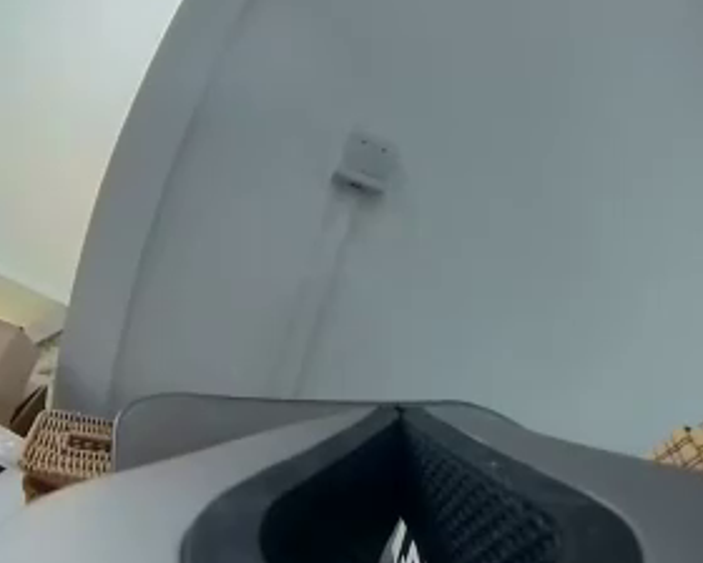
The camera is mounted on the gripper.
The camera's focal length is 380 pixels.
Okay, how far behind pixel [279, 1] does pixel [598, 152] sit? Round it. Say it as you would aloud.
Six inches.
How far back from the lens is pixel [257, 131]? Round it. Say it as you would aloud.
Twenty-two inches.
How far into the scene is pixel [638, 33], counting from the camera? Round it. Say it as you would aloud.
Twenty-six inches.
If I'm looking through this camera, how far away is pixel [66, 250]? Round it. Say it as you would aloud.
Thirty-three inches.
